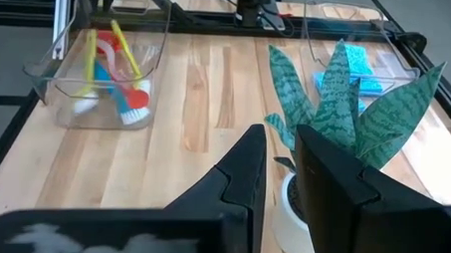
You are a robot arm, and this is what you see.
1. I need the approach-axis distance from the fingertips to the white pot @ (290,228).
0.182 m
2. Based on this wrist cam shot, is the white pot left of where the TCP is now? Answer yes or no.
no
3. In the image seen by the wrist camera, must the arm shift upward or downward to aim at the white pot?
down
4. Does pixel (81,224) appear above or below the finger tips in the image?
below
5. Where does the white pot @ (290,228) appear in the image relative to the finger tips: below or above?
below
